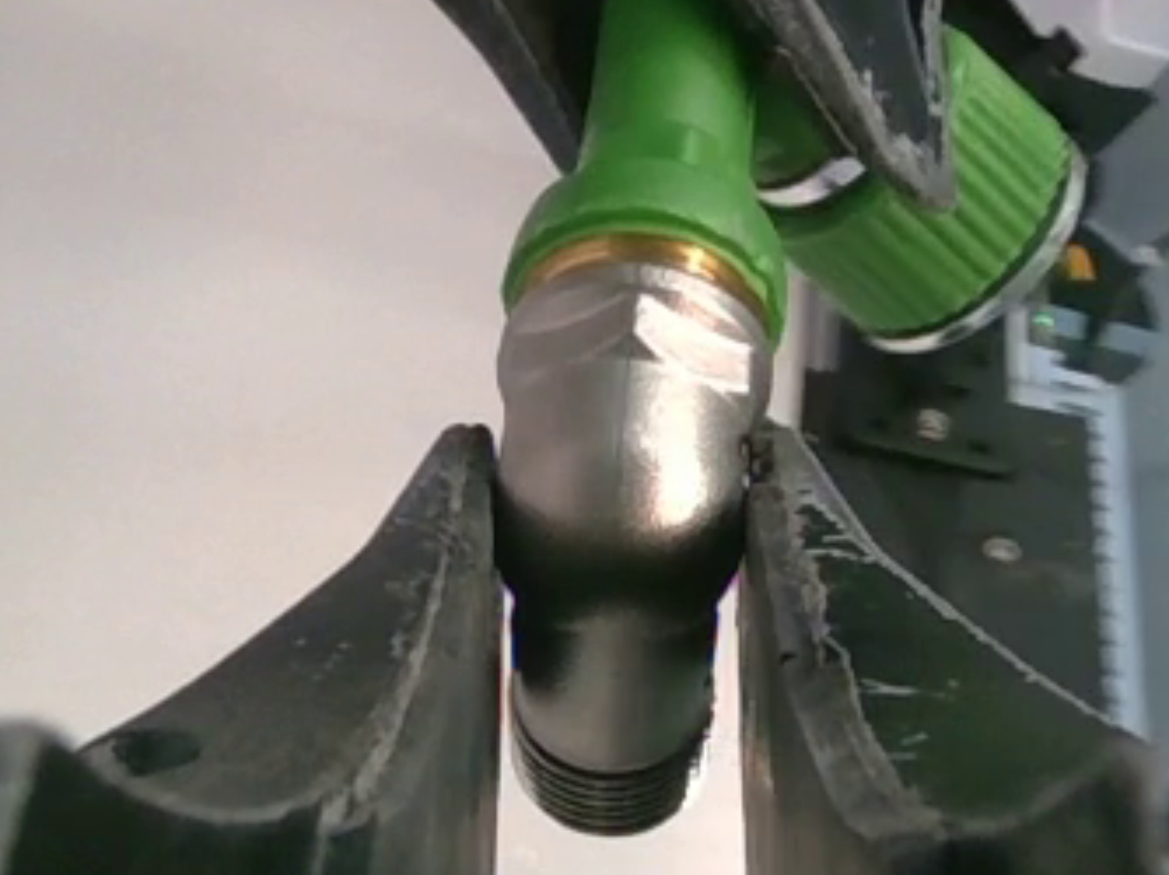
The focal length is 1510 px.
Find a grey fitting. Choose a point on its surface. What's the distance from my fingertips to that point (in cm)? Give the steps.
Where the fingertips would meet: pixel (629, 462), depth ≈ 14.9 cm
Grey fitting: pixel (631, 365), depth ≈ 12.7 cm
Forward = object depth − fingertip depth = 12.7 − 14.9 = -2.2 cm
Right of the fingertips ≈ 0.0 cm
Down from the fingertips ≈ -1.1 cm
Total distance = √(forward² + right² + down²) = √((-2.2)² + 0.0² + (-1.1)²) = 2.5 cm
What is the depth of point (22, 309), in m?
0.521
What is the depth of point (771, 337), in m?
0.140
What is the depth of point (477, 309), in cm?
56.4
